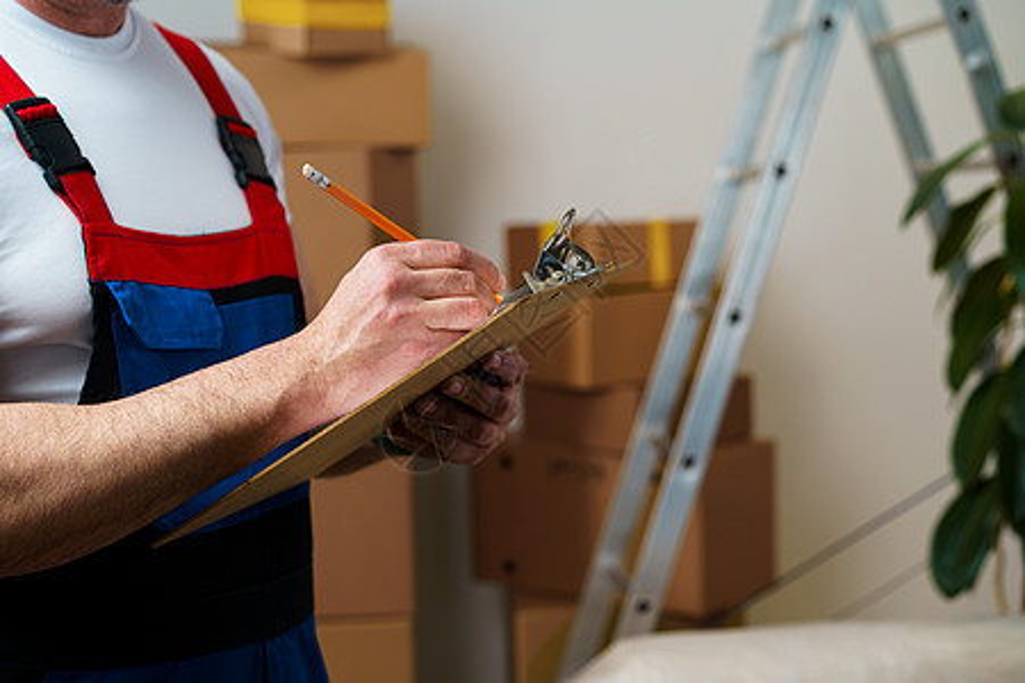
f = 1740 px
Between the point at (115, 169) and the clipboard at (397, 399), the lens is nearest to the clipboard at (397, 399).
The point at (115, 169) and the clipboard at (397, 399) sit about 0.294 metres from each other.
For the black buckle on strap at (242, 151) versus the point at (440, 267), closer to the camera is the point at (440, 267).
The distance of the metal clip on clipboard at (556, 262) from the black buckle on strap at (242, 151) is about 0.354 metres.
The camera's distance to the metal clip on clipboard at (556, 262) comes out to 0.951 metres.
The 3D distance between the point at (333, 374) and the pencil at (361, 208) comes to 0.098 metres.
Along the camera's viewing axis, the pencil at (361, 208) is 1.010 metres out.
